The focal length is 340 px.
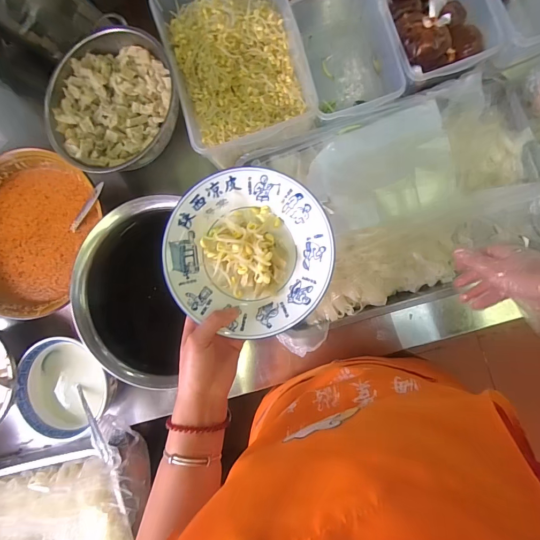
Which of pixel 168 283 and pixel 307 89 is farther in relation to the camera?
pixel 307 89

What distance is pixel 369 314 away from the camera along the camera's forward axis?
0.573 m

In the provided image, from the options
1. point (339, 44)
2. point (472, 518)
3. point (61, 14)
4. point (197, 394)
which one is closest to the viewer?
point (472, 518)

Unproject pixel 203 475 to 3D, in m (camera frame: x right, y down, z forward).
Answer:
(-0.073, 0.225, 0.375)

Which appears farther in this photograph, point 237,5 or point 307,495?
point 237,5

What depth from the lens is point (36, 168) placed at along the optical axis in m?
0.623

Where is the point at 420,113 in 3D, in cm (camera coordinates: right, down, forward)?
(23.8, -24.8, 53.9)

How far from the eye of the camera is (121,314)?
553 millimetres

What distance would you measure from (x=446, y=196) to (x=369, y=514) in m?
0.487

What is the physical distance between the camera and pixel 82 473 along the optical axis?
1.986 ft

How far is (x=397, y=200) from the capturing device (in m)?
0.533

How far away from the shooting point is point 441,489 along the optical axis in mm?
188

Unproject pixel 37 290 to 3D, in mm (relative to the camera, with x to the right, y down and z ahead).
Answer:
(-429, 37, 626)

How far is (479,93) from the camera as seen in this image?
0.525 metres

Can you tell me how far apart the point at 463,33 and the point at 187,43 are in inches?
18.31

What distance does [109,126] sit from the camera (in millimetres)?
603

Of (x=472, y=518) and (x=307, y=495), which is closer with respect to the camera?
(x=472, y=518)

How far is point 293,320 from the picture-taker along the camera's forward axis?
15.93 inches

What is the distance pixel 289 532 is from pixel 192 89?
0.647m

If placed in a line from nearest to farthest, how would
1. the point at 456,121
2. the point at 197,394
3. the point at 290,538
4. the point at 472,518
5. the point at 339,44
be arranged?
the point at 472,518
the point at 290,538
the point at 197,394
the point at 456,121
the point at 339,44

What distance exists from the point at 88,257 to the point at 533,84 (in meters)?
0.754

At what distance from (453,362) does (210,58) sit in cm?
135.5

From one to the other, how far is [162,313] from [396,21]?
62.5cm
